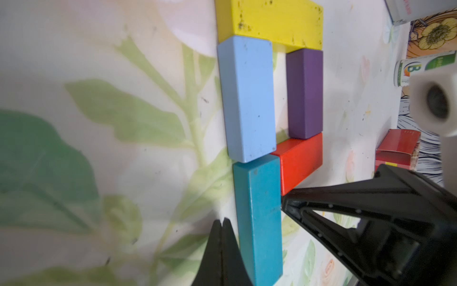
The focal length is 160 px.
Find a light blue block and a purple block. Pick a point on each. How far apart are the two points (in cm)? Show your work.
Light blue block: pixel (245, 55), depth ≈ 8.3 cm
Purple block: pixel (303, 61), depth ≈ 11.4 cm
Offset in the image plane ≈ 4.7 cm
Depth offset = 11.4 − 8.3 = 3.1 cm
Total distance = √(offset in the image plane² + depth offset²) = √(4.7² + 3.1²) = 5.6 cm
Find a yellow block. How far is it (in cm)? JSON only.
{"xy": [286, 22], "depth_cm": 9.8}
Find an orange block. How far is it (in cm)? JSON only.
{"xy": [299, 153], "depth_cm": 12.2}
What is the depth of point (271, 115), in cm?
9.9
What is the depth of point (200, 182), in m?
0.091
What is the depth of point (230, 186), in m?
0.104
